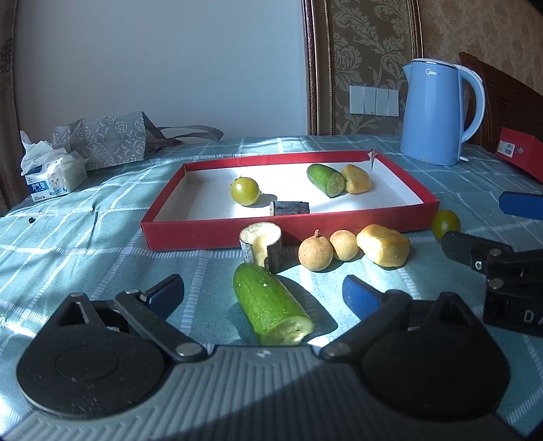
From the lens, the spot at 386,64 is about 620 millimeters away.
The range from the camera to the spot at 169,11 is 584 millimeters.
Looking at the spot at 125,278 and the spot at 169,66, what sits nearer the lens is the spot at 125,278.
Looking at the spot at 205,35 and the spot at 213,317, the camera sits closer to the spot at 213,317.
